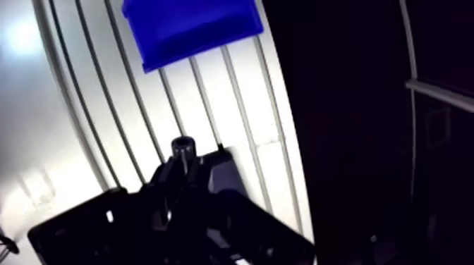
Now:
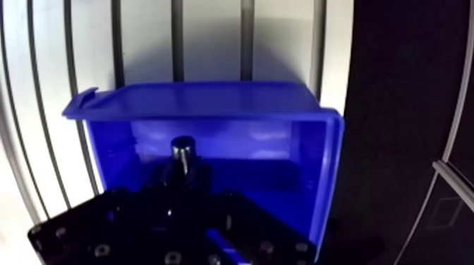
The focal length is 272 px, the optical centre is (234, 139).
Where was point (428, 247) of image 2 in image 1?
[436, 166]
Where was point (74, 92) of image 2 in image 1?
[114, 23]
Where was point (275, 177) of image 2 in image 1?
[236, 24]
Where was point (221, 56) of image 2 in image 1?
out of view
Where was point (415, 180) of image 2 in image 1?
[395, 104]
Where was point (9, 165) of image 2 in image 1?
[64, 99]
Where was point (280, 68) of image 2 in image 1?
out of view
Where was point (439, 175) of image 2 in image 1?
[416, 92]
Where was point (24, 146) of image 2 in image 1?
[75, 80]
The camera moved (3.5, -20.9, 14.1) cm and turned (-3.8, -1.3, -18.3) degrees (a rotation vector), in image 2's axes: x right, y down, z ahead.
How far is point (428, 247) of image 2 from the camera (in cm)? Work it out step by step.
Same point in image 1: (436, 166)
Lens distortion: too large to triangulate
Depth by eye ≈ 145.3 cm
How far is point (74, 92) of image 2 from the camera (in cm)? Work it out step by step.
Same point in image 1: (114, 23)
Lens distortion: too large to triangulate
Depth by eye ≈ 20.9 cm
